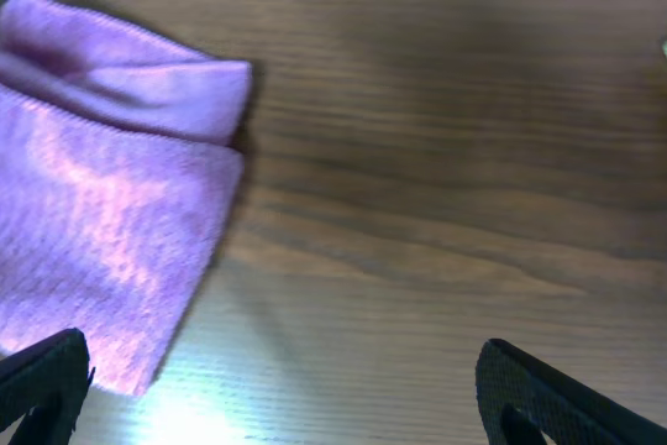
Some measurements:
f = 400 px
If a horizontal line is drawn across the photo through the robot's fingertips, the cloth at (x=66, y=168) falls above it.
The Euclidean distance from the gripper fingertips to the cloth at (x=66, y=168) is 13.9 centimeters.
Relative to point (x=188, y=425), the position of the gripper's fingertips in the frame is higher.
